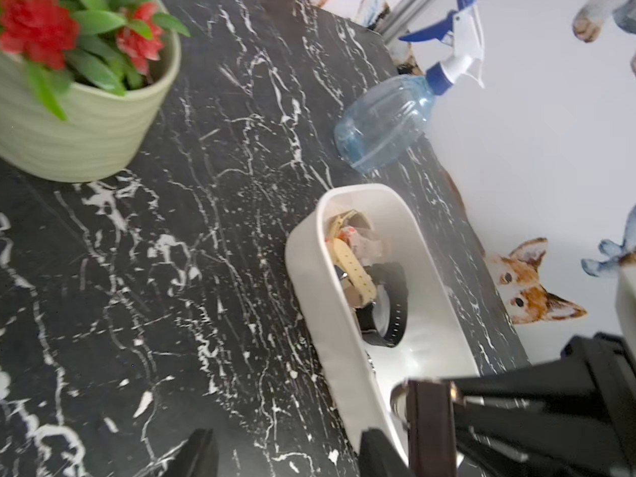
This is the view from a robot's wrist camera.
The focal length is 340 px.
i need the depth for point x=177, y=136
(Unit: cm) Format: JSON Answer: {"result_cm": 29.0}
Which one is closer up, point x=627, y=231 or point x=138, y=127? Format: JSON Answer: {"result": "point x=138, y=127"}
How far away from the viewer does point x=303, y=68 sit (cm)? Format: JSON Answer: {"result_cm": 46.7}
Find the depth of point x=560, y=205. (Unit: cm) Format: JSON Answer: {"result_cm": 60.7}
